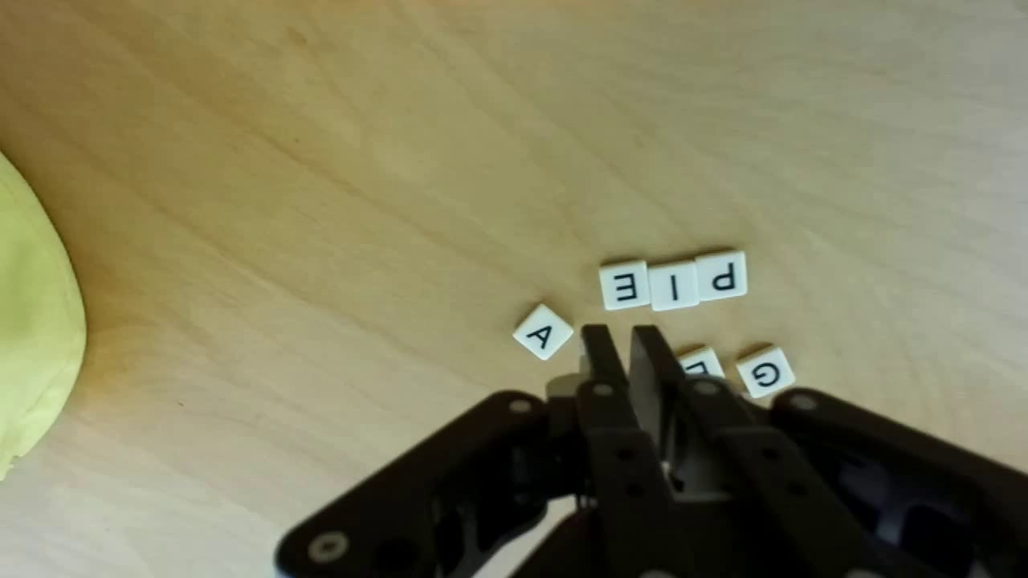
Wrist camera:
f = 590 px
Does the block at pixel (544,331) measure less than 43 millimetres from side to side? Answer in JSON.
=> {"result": true}
